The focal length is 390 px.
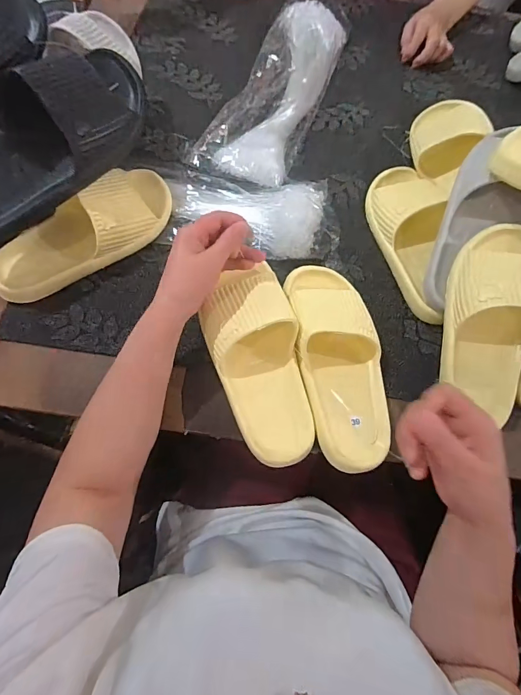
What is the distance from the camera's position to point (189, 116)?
0.650 metres

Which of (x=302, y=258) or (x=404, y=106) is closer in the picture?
(x=302, y=258)

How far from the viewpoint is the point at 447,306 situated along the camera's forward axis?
458 millimetres

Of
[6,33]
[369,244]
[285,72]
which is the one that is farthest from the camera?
[285,72]

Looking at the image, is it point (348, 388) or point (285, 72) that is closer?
point (348, 388)

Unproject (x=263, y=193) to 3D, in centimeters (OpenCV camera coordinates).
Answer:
(0.4, -21.9, 54.7)

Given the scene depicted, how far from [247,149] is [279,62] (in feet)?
0.732

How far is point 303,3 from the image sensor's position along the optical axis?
2.309 feet

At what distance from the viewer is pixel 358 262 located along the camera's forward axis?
0.546 m

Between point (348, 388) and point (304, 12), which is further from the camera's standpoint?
point (304, 12)

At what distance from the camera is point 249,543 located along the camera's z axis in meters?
0.441

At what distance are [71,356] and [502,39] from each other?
3.262 feet

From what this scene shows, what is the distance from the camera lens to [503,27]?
786 millimetres

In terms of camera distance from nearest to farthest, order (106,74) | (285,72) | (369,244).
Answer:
(106,74), (369,244), (285,72)

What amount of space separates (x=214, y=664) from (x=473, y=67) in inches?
39.03

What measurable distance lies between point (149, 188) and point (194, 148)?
109mm

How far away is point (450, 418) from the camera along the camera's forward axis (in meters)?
0.317

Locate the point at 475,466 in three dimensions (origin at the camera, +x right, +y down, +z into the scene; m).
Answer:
(0.167, 0.093, 0.299)

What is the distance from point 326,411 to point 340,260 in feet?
0.739

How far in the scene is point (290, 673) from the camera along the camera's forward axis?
0.255 metres

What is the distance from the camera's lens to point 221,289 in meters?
0.442

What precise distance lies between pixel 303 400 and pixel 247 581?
0.619 feet

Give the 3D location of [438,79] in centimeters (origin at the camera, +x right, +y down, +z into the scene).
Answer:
(32.9, -49.6, 71.2)
